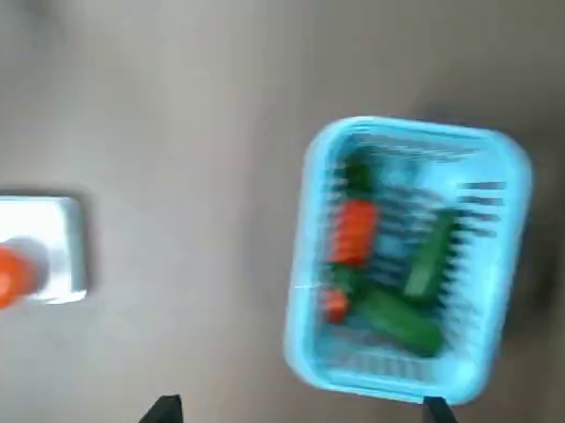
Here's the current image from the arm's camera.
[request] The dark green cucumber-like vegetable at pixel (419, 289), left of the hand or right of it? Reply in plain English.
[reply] My answer: right.
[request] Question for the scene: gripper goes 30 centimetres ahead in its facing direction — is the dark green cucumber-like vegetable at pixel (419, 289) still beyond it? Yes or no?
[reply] yes
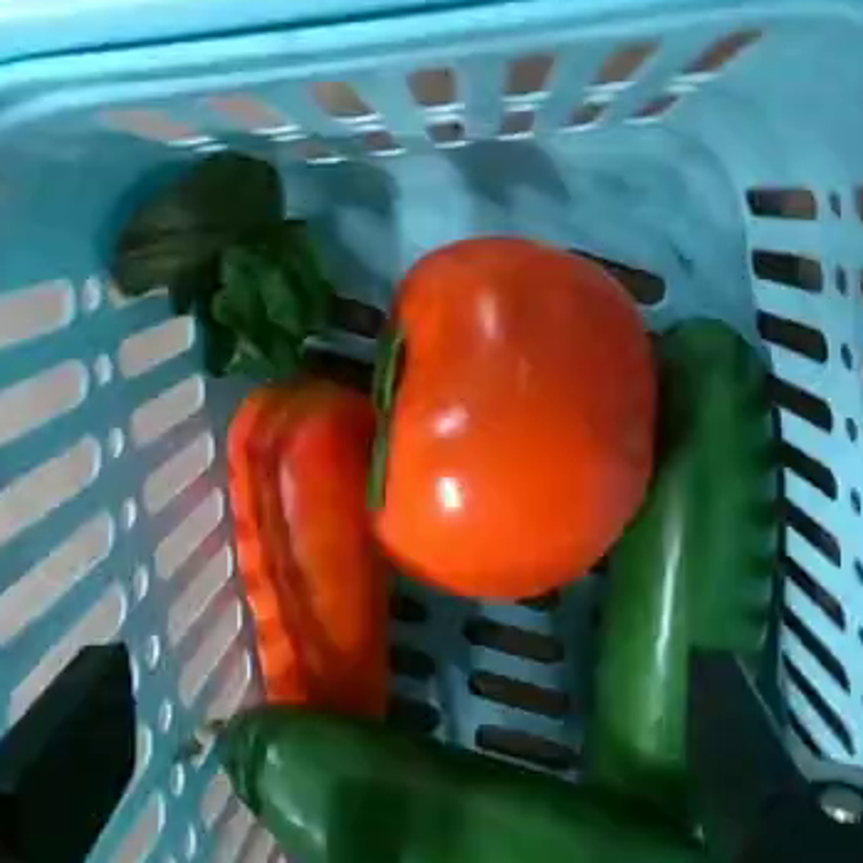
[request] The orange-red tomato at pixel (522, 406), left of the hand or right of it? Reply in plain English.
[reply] My answer: right.
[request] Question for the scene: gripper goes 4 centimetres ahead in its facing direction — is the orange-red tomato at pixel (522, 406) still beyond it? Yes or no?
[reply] yes
